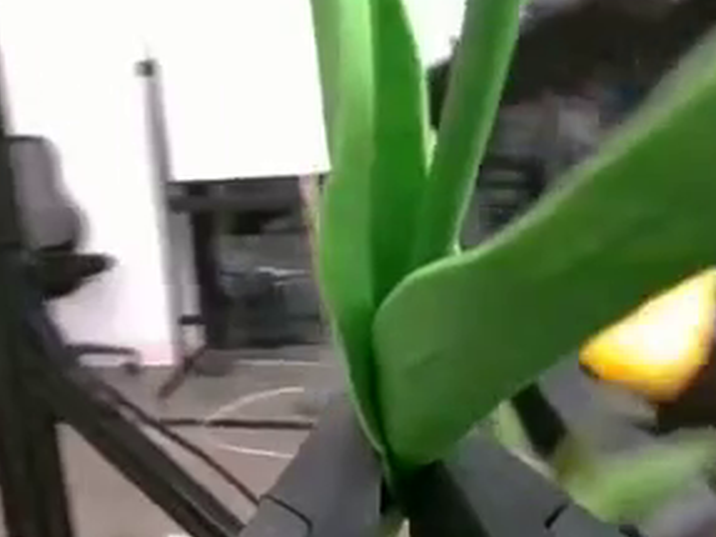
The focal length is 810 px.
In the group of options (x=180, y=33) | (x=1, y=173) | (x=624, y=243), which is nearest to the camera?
(x=624, y=243)

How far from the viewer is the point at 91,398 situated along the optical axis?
0.485 meters

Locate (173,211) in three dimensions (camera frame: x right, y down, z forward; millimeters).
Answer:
(-736, -227, 3210)

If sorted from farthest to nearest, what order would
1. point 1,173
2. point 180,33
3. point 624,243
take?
point 180,33
point 1,173
point 624,243

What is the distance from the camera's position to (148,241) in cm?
328.7

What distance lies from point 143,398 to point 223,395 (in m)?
0.311

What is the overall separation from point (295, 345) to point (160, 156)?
0.978 m

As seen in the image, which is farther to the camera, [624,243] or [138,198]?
[138,198]

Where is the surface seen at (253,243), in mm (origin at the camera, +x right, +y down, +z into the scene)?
(-442, -103, 3396)

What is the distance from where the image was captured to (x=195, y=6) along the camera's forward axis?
292.5cm

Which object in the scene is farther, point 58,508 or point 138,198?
point 138,198

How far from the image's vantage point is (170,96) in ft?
9.869

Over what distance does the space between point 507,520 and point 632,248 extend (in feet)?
0.084

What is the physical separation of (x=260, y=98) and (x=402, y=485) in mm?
2968

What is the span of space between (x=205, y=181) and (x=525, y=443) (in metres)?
2.757

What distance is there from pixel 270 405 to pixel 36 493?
251.3 cm

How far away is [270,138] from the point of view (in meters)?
2.996

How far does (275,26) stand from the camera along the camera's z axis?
9.523 feet

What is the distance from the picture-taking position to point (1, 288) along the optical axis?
46.9 cm

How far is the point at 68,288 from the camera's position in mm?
3233

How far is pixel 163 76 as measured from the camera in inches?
117.92

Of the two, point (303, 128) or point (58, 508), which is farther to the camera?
point (303, 128)

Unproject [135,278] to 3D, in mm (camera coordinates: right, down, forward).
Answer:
(-919, 42, 3319)
